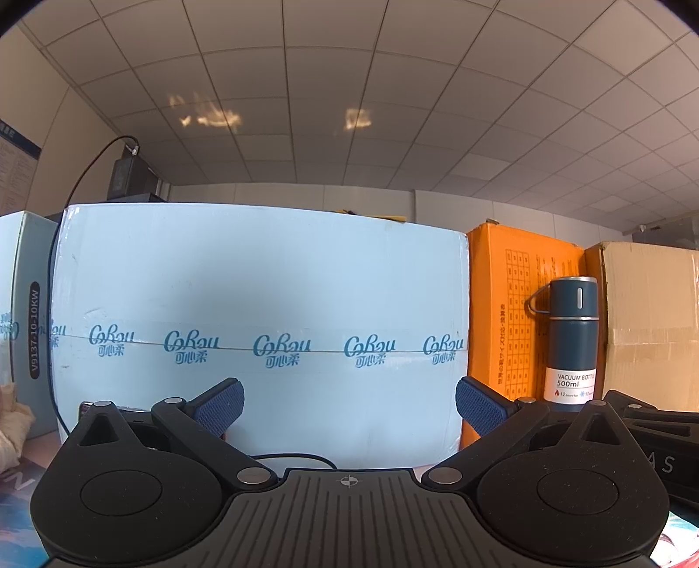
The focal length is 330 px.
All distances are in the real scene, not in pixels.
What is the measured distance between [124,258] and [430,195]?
14.275ft

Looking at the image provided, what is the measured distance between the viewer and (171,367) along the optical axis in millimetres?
271

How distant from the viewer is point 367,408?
1.060 feet

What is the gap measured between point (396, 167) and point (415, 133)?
76.4cm

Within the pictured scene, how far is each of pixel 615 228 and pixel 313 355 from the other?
6358 millimetres

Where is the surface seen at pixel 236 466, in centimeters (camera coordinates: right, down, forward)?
(-2.6, 3.7, 6.3)

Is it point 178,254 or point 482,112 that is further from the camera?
point 482,112

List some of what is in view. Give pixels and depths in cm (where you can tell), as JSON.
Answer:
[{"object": "black cable", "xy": [295, 455]}, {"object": "pale blue carton", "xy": [262, 306], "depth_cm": 30.1}, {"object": "cream cloth", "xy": [11, 433]}]

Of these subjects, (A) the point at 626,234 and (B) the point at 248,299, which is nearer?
(B) the point at 248,299

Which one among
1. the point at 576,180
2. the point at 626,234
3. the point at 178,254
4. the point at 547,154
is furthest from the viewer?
the point at 626,234

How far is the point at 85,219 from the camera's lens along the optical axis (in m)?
0.250

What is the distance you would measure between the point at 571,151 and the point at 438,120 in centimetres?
151.0

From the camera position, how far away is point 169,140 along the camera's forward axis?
9.088 feet

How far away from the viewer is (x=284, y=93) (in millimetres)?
2242

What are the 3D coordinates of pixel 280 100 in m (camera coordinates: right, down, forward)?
(-0.600, -1.689, 2.329)

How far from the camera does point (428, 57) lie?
1752 mm

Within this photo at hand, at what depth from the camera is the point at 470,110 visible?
232.3 cm

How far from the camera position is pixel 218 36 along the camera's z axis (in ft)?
4.882
